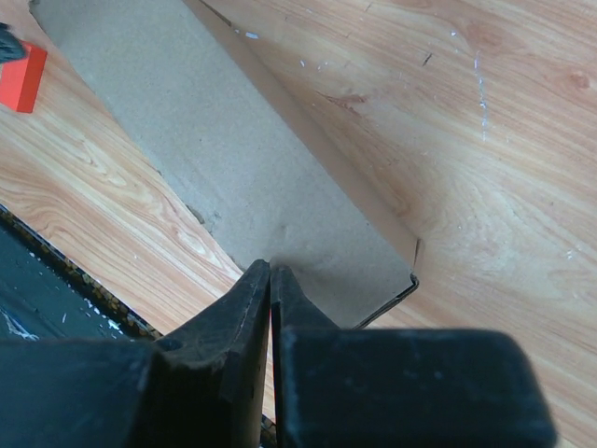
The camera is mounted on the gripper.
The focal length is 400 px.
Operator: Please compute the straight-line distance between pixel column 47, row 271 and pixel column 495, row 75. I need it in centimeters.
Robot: 34.8cm
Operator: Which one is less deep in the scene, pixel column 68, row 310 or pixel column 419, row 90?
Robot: pixel column 419, row 90
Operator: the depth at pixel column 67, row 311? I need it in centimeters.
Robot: 31.8cm
